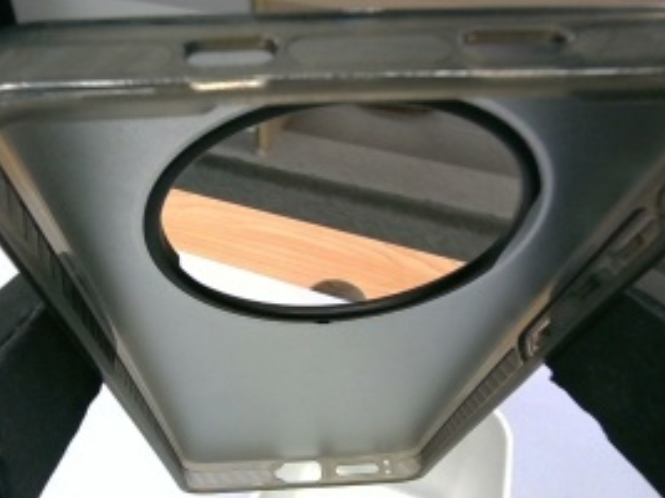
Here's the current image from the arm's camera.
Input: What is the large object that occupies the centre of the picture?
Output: A translucent phone case
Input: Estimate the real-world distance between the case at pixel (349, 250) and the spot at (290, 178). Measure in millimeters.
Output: Straight-line distance, the case at pixel (349, 250) to the spot at (290, 178): 1164mm.
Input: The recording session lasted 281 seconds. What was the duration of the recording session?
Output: The recording session lasted 281 seconds.
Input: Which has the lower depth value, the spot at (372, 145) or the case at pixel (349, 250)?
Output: Of the case at pixel (349, 250) and the spot at (372, 145), the one nearer the lens is the case at pixel (349, 250).
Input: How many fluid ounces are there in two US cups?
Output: There are 16 US fluid ounces in two US cups.
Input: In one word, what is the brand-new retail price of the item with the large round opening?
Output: Indeterminable
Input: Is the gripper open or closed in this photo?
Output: The gripper is open, with its black fingers set well apart at the left and right edges.
